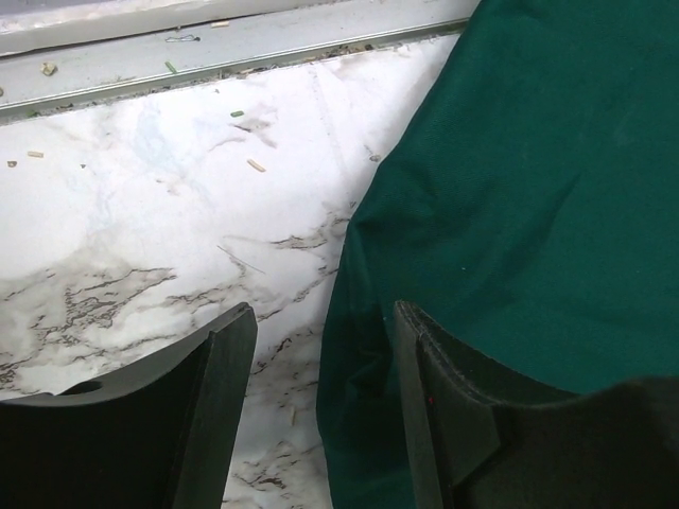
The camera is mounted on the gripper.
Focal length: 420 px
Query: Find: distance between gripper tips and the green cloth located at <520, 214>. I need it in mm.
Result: Something like 97 millimeters.
